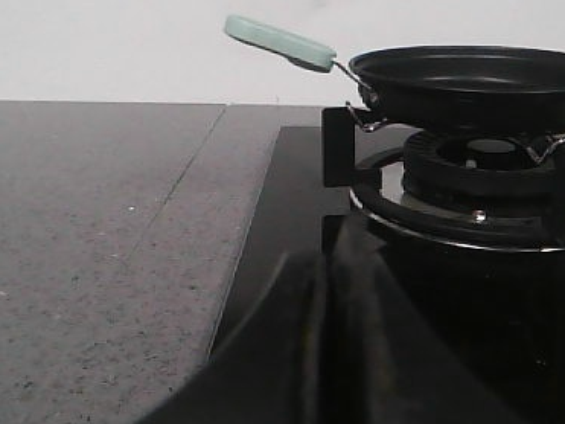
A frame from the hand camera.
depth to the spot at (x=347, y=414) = 9.5 cm
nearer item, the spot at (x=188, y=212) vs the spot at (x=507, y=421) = the spot at (x=507, y=421)
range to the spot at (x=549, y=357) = 30.8 cm
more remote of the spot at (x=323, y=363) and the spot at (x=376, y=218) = the spot at (x=376, y=218)
